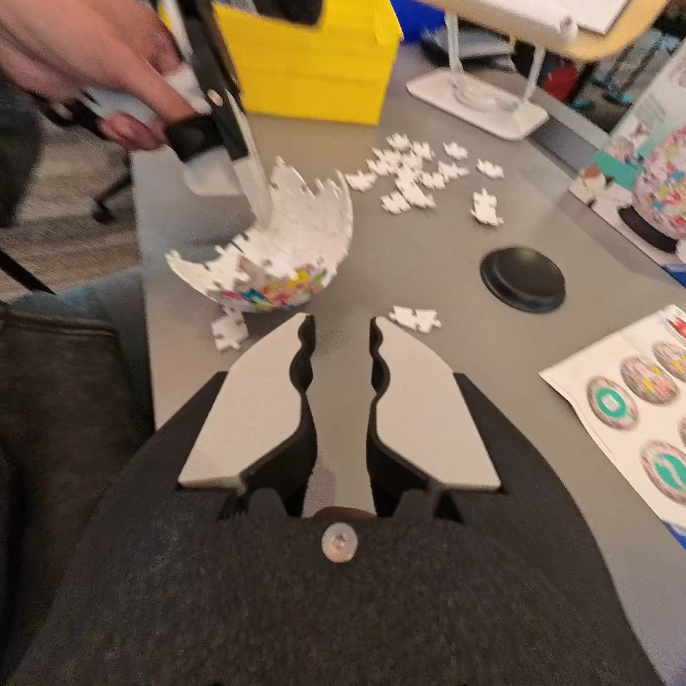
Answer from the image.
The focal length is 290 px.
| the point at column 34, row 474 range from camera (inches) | 7.9 |
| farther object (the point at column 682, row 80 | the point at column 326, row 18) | point at column 326, row 18 |
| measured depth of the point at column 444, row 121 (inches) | 18.7 |
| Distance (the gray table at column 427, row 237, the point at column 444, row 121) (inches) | 11.6 |
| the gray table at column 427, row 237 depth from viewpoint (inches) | 12.9 |
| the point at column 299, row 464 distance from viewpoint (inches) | 2.8 |
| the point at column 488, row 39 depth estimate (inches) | 24.0 |
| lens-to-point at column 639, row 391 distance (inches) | 9.9 |
